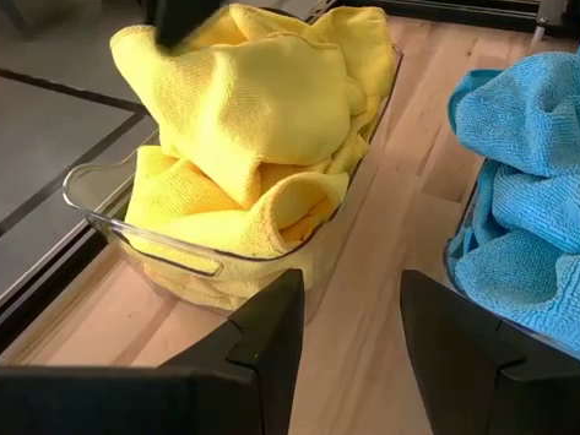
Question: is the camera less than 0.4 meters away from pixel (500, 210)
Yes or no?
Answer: yes

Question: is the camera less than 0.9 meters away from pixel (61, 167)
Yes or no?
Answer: no

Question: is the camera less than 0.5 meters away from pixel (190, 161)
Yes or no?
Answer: yes

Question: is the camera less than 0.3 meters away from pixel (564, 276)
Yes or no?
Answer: yes

